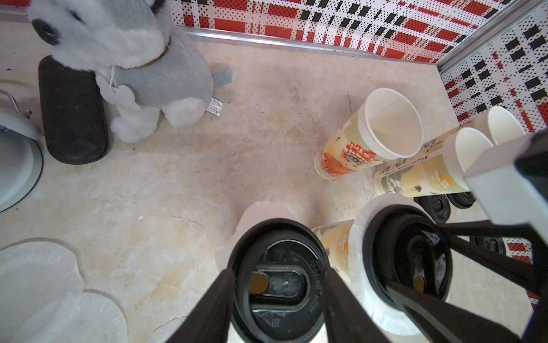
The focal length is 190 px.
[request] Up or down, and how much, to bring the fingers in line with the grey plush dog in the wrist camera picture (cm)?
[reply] Looks like 10.9 cm up.
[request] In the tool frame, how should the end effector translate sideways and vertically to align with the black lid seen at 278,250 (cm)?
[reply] Move 0.1 cm right and 2.9 cm down.
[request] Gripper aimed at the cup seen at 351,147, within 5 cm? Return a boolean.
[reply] false
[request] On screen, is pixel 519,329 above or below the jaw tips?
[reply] Pixel 519,329 appears below the jaw tips in the frame.
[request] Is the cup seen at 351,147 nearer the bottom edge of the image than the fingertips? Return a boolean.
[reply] False.
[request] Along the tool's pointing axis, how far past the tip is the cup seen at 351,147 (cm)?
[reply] Around 19.1 cm to go.
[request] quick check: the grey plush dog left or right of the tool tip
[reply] Left for the grey plush dog.
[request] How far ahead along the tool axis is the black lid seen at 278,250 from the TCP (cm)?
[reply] Approx. 4.2 cm.
